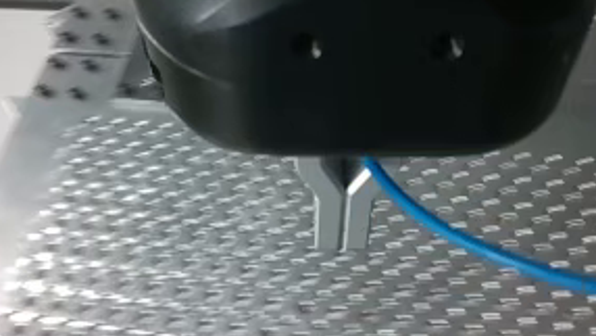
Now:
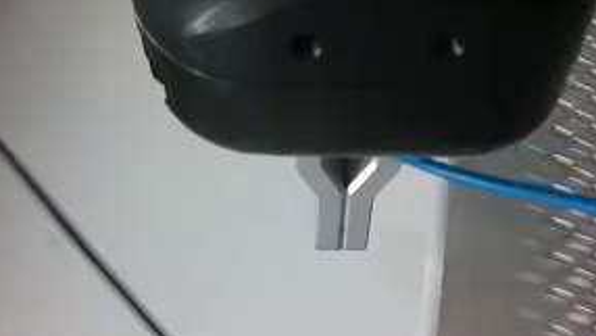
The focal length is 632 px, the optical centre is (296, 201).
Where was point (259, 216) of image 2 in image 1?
out of view
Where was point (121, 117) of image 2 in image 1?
out of view
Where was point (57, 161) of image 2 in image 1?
out of view
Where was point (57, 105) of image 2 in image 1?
out of view
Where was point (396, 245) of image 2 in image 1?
out of view
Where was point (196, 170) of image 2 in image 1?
out of view
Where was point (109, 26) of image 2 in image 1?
out of view
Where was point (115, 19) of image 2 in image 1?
out of view
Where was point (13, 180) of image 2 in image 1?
out of view
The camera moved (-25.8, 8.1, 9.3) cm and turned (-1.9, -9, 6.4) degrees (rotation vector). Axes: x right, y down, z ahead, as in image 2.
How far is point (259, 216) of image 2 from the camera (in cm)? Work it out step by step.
Match in image 1: out of view, so can't triangulate
Estimated depth ≈ 40.9 cm
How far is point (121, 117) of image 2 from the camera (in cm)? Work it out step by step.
Match in image 1: out of view, so can't triangulate
Estimated depth ≈ 50.2 cm
